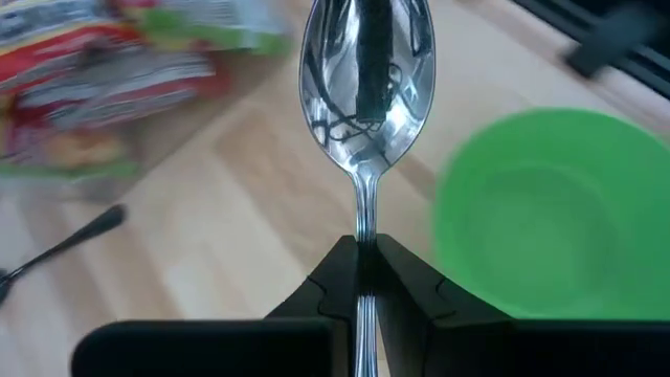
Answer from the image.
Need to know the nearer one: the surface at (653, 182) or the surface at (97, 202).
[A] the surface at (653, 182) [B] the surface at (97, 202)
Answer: [A] the surface at (653, 182)
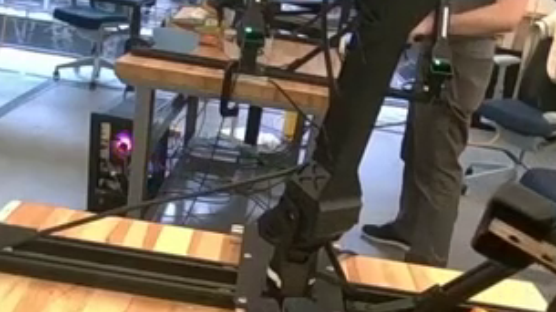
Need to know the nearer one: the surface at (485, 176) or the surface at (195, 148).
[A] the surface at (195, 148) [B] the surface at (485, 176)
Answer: [A] the surface at (195, 148)
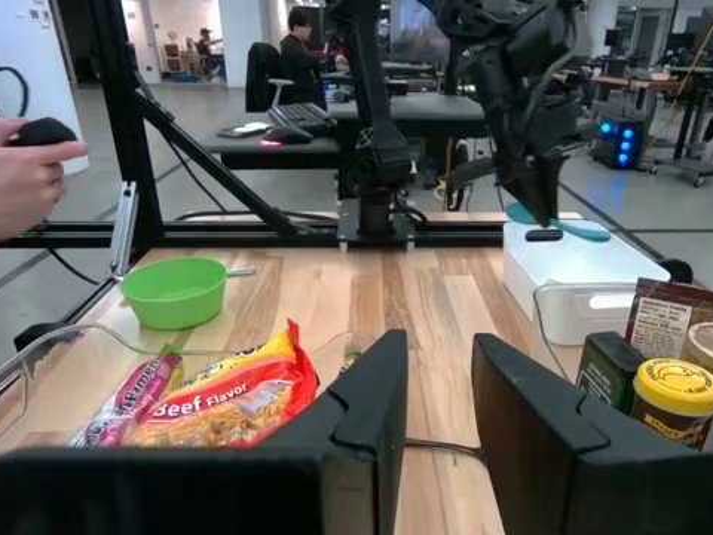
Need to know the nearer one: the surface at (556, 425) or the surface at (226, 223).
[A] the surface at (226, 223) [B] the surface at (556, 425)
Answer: [B] the surface at (556, 425)
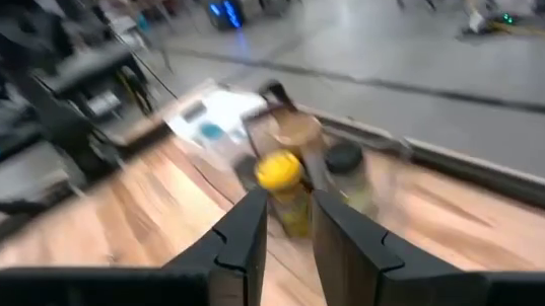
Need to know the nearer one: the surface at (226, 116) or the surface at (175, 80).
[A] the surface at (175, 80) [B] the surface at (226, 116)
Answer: [B] the surface at (226, 116)
